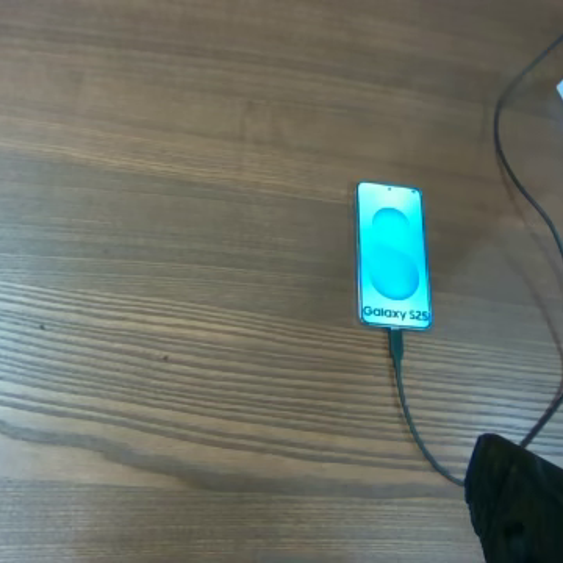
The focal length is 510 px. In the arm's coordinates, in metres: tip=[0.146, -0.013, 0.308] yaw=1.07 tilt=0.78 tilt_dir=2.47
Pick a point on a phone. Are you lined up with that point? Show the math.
Phone: at (394, 272)
Going straight down, the gripper lands at: (153, 450)
Error right in the image ≈ 0.220 m
Error up in the image ≈ 0.161 m
Image right, in the arm's axes = (cos(yaw), sin(yaw)) = (cos(1.07), sin(1.07)) = (0.480, 0.877)
Image up, in the arm's axes = (-sin(yaw), cos(yaw)) = (-0.877, 0.480)
Move = error right × image right + error up × image up = 0.220 × (0.480, 0.877) + 0.161 × (-0.877, 0.480) = (-0.036, 0.270) m
Target = tip + move = (0.146, -0.013) + (-0.036, 0.270) = (0.110, 0.257) m
Distance to move = √((-0.036)² + 0.270²) = 0.272 m
Lined up (within 0.02 m)? 0.272 ≥ 0.02, so no
